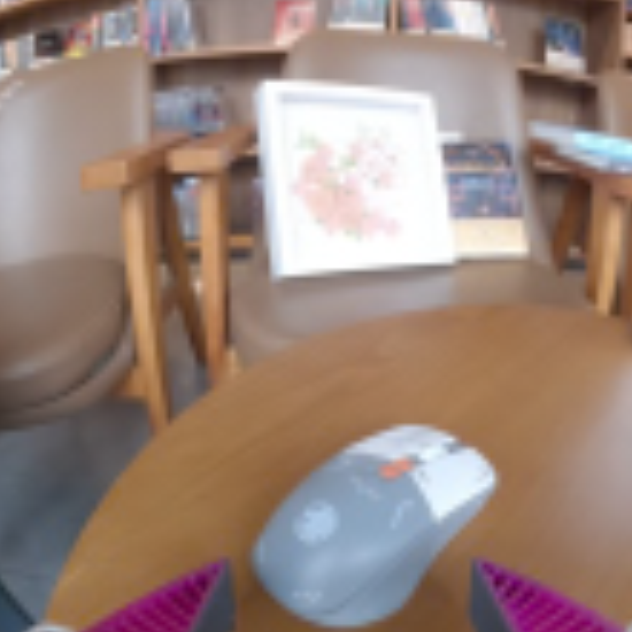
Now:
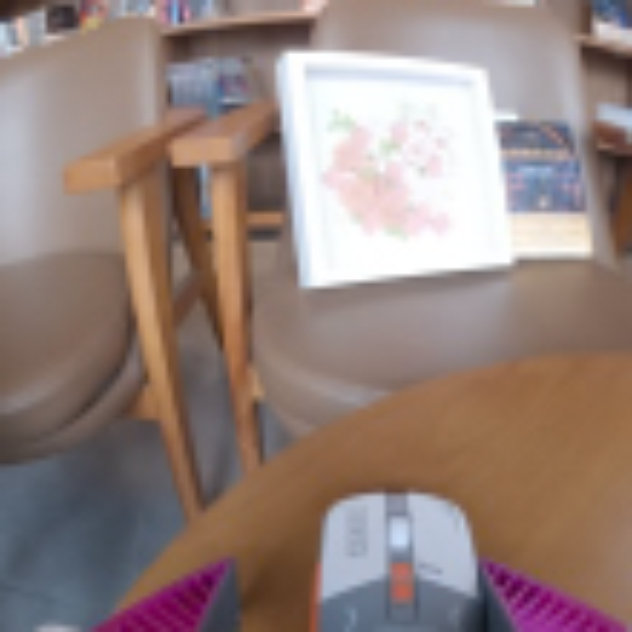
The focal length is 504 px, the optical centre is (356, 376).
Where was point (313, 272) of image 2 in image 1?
[283, 263]
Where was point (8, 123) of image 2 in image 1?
[11, 137]
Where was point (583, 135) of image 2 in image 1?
[520, 152]
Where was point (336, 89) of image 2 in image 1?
[304, 113]
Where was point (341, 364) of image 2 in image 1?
[307, 333]
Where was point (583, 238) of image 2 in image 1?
[519, 240]
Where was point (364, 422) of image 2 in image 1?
[325, 341]
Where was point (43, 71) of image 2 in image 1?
[46, 89]
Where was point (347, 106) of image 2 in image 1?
[313, 127]
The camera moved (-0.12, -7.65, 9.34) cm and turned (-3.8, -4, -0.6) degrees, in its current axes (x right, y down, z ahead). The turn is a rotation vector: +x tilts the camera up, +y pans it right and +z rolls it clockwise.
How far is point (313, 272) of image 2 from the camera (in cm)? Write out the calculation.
In image 1: (283, 263)
Lens distortion: small
Corrected for the turn = (283, 263) rotated by (3.8, 4, 0.6) degrees = (319, 228)
Shift in y = 228 - 272 = -44 px
Pixels from centre = 228 - 376 = -148 px
Depth = (focal length · move down - pixels from centre · move ahead) / shift = (504 · (-7.65) - (-148) · 9.34) / (-44) = (-3855.6 - (-1382.32)) / (-44) = -2473.28 / (-44) = 56.2 cm
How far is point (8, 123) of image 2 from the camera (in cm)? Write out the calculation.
In image 1: (11, 137)
Lens distortion: too large to triangulate
Estimated depth ≈ 66.1 cm
